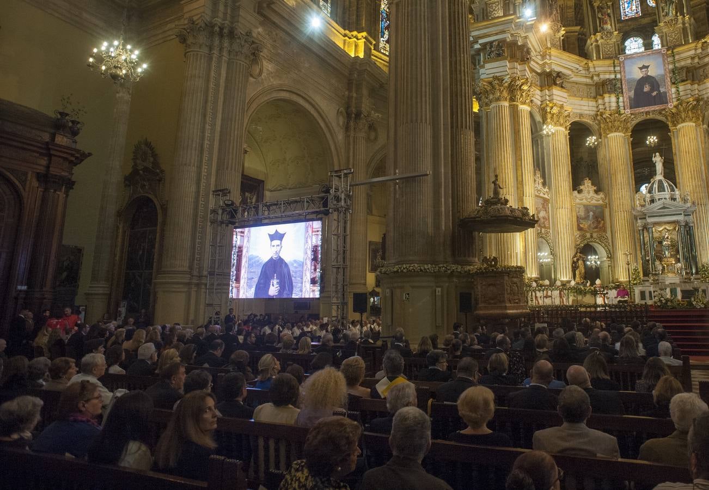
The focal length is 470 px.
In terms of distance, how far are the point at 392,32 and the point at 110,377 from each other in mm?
11099

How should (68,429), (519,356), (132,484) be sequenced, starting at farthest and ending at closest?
(519,356)
(68,429)
(132,484)

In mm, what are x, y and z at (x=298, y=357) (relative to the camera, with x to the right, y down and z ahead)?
(-761, 1534, 6352)

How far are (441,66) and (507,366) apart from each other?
365 inches

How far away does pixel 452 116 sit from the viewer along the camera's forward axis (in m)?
12.1

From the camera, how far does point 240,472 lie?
1.72 meters

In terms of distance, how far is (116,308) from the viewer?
16891mm

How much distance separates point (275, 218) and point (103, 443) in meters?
11.1

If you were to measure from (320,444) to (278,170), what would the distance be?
22.9 meters

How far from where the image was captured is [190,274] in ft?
48.3

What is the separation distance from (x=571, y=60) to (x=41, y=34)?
83.9 feet

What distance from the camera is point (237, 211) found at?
1450 centimetres

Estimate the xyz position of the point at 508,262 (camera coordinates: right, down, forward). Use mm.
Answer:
(6283, 698, 18953)

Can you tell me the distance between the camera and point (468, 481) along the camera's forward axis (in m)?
2.40

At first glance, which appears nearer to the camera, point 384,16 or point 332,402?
point 332,402

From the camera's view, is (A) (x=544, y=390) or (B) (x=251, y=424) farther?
(A) (x=544, y=390)

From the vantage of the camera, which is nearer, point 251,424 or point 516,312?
point 251,424

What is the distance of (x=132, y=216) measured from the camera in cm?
1716

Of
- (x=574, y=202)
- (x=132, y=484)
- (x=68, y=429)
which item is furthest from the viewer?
(x=574, y=202)

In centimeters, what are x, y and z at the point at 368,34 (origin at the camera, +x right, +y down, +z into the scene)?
(72, -1090, 2411)

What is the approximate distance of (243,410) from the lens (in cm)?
335

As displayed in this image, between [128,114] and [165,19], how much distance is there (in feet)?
12.5

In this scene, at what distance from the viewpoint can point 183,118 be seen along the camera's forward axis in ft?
50.3
